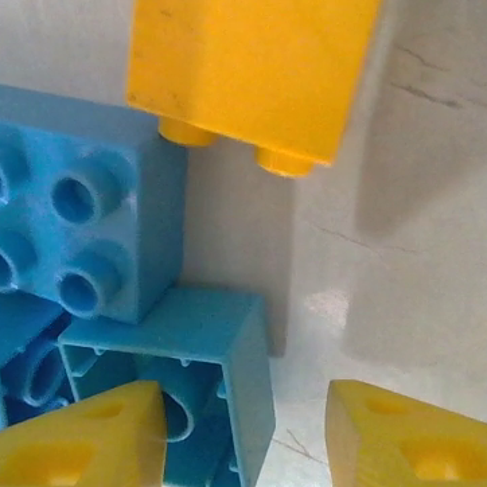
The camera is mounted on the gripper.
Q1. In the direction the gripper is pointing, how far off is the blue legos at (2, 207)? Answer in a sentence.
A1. The axial distance from the jaws to the blue legos at (2, 207) is 9 mm.

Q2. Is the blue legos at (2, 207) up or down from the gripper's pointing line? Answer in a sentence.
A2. In the tool frame, pointing straight at the blue legos at (2, 207) requires the gripper to move up.

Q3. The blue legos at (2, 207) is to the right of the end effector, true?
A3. Nope.

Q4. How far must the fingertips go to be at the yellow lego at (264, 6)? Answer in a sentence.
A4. From the end effector fingertips to the yellow lego at (264, 6) it is 66 mm.

